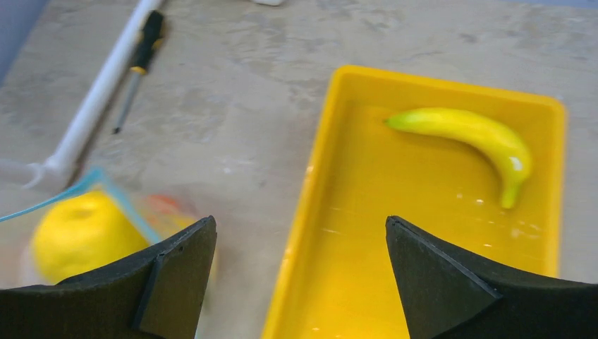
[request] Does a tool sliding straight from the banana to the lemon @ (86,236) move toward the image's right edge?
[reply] no
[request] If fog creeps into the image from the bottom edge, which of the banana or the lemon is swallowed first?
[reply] the lemon
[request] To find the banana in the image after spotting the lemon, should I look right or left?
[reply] right
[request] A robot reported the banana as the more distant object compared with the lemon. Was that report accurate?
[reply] yes
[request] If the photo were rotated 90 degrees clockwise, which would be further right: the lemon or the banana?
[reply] the banana
